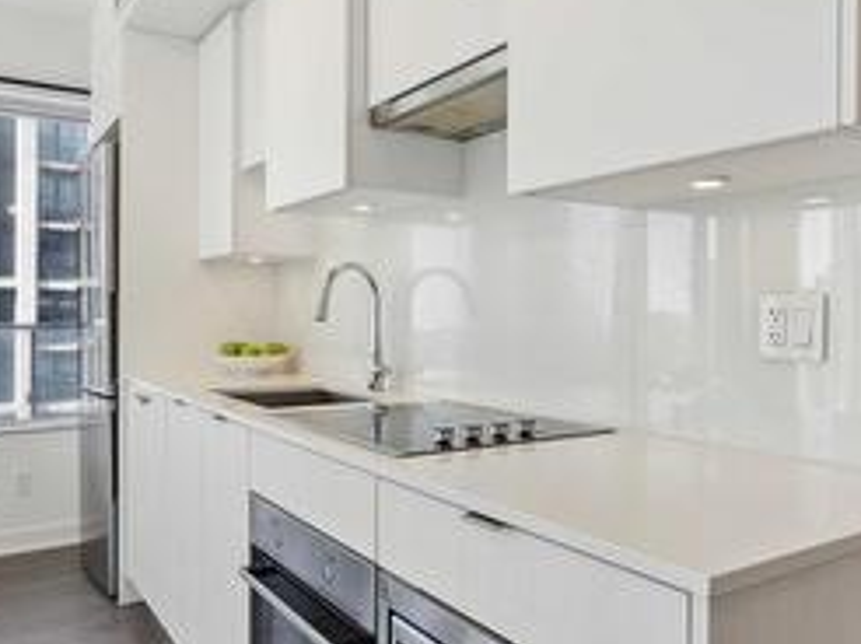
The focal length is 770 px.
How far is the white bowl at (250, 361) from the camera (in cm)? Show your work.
Edge pixels: (216, 362), (295, 358)
Real size ≈ 30.8 cm
Size in the image = √((295 - 216)² + (362 - 358)²) = 79 px
Distance = focal length · real size / size in the image = 770 · 30.8 / 79 = 300.2 cm
